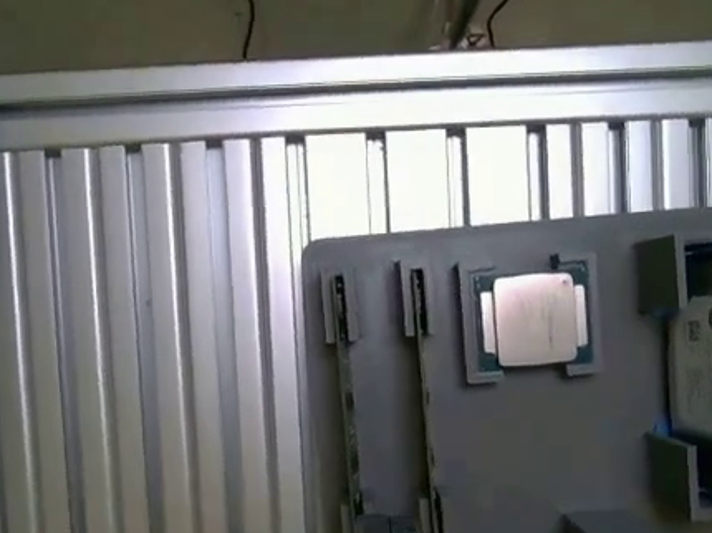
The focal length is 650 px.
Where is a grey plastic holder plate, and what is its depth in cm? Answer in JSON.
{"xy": [538, 446], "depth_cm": 31.8}
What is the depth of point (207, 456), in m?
0.326
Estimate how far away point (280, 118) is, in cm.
31.9
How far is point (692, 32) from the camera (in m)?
1.138
